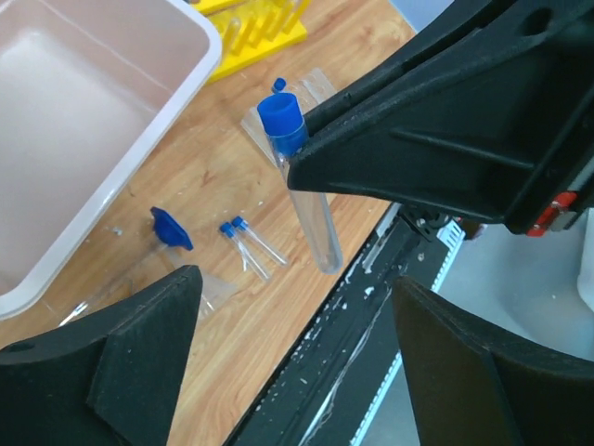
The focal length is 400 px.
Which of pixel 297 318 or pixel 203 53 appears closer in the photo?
pixel 203 53

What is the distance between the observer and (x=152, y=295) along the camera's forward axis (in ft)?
0.363

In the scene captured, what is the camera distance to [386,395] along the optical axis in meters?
0.494

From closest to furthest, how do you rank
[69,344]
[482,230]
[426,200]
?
[69,344] < [426,200] < [482,230]

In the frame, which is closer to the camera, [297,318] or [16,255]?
[16,255]

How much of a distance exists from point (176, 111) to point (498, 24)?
254mm

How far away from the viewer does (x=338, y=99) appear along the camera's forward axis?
0.130 metres

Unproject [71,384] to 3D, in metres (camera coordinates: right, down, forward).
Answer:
(-0.037, 0.027, 0.065)

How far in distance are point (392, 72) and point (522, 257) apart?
676 millimetres

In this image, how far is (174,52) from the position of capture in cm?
37.5

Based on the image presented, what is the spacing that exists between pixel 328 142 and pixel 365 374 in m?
0.429

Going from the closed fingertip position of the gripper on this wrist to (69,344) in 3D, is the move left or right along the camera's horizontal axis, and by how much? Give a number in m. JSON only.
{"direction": "left", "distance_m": 0.042}

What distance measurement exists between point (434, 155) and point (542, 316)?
26.61 inches

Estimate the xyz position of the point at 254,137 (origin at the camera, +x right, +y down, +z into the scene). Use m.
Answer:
(-0.054, -0.108, 0.513)

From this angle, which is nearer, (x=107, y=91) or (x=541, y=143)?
(x=541, y=143)

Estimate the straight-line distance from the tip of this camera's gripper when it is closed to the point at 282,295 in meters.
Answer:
0.328

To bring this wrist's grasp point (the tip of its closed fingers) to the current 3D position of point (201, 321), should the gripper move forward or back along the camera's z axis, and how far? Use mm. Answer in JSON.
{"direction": "forward", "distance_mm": 272}

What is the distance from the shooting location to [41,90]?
0.408m

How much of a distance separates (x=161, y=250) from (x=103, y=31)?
0.224 metres

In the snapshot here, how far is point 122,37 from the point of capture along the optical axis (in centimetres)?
38.6

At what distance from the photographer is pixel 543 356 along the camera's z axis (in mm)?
74

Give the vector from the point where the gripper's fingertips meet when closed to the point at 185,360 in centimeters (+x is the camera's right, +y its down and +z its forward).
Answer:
(-3.6, 2.6, -1.6)

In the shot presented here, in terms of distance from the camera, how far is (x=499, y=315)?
62.4cm

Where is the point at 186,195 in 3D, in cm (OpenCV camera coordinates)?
(-12.5, -3.1, 45.1)

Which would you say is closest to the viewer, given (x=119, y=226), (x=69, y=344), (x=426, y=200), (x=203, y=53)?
(x=69, y=344)

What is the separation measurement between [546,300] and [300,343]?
47.8 cm

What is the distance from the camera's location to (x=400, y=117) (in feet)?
0.394
